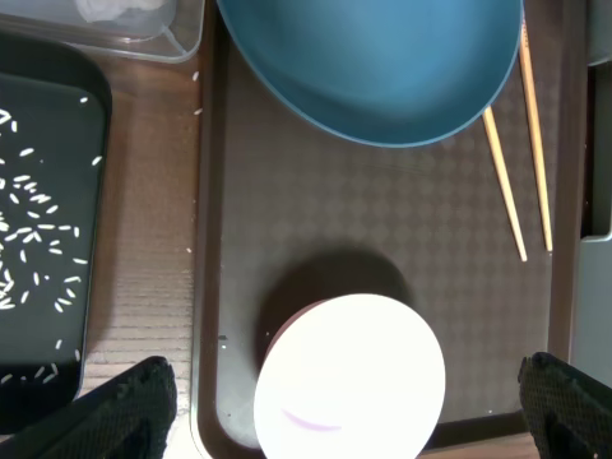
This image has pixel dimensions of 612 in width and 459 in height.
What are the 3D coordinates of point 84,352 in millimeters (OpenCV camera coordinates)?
(-124, 69, 244)

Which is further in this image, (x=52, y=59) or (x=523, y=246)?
(x=523, y=246)

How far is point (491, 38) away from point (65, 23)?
259 millimetres

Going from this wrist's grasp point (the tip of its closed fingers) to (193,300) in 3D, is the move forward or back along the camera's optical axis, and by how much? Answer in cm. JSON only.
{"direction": "forward", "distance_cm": 16.8}

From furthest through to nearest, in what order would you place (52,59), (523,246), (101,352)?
1. (523,246)
2. (101,352)
3. (52,59)

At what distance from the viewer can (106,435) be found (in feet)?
0.239

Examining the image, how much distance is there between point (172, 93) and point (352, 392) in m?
0.222

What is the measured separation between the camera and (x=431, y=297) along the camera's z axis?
30.4 cm

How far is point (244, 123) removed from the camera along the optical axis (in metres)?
0.267

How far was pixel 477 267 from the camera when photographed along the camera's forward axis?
1.030 ft

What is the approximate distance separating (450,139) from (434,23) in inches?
3.32

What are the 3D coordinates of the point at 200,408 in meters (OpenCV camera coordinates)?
(-0.064, 0.111, 0.262)

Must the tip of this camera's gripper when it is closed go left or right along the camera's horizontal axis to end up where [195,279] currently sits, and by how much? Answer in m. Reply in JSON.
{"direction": "left", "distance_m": 0.075}

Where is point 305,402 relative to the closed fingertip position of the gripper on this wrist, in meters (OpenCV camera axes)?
(-0.008, 0.080, 0.178)

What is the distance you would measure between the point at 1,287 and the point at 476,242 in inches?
12.06

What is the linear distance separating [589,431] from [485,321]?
0.270 metres

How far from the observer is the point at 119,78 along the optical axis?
0.816 feet

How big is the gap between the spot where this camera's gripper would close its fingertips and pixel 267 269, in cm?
18.1

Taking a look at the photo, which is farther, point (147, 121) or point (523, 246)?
point (523, 246)

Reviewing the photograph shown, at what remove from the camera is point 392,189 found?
0.294m

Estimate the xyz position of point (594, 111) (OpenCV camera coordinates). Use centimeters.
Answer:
(24.3, -10.0, 32.5)

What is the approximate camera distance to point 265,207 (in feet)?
0.892

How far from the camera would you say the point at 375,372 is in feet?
0.913

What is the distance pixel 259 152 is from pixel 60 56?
0.114 m

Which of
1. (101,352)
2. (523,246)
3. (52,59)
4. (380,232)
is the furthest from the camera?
(523,246)

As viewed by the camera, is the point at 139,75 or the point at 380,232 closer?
the point at 139,75

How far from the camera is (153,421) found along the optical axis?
0.292ft
